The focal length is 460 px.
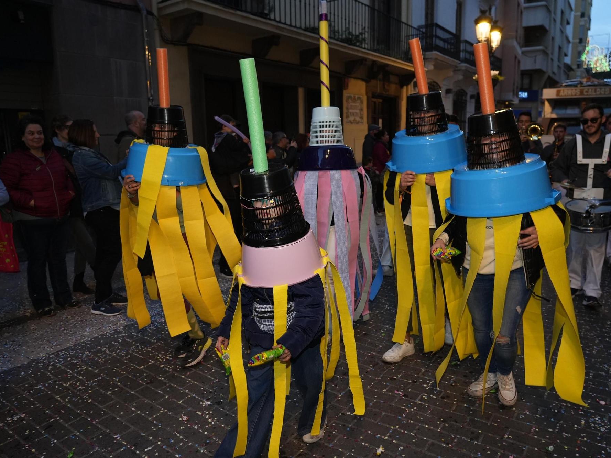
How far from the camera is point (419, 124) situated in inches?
117

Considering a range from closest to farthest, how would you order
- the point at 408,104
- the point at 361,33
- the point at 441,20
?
the point at 408,104 → the point at 361,33 → the point at 441,20

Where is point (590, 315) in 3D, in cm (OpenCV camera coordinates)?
(255, 78, 421)

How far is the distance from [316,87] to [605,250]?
797 centimetres

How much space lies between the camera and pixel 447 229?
2628mm

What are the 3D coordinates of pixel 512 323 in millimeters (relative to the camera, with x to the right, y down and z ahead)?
(1127, 517, 2552)

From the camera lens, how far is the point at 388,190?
10.9ft

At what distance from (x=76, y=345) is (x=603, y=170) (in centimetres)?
500

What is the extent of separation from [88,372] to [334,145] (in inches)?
93.2

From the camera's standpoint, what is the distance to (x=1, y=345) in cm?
369

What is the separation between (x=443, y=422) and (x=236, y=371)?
4.34ft

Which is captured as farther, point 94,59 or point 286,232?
point 94,59

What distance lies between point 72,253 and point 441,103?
5505 millimetres

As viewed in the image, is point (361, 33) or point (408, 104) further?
point (361, 33)

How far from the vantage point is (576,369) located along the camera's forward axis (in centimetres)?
253

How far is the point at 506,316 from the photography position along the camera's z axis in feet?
8.34

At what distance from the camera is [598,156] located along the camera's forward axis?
177 inches

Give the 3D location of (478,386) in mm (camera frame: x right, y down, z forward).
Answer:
(1066, 974, 2886)

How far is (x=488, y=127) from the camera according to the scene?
2.28 m

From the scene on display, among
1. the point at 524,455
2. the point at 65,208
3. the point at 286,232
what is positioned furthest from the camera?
the point at 65,208

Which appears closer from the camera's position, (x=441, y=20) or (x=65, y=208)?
(x=65, y=208)

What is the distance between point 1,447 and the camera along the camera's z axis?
96.5 inches

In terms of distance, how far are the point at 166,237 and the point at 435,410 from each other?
1.95 meters
